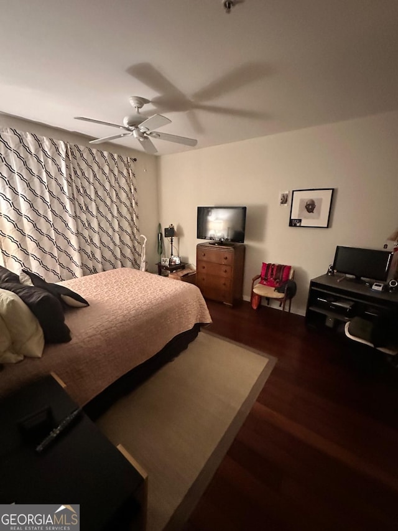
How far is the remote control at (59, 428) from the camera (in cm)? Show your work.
Opposite edges: (36, 451), (81, 409)
Physical size parallel to the image plane ≈ 26.7 cm
Size in pixels = √((81 - 36)² + (451 - 409)²) = 62 px
Focal length ≈ 210 px
Depth = focal length × physical size / size in pixels = 210 × 26.7 / 62 = 90.4 cm
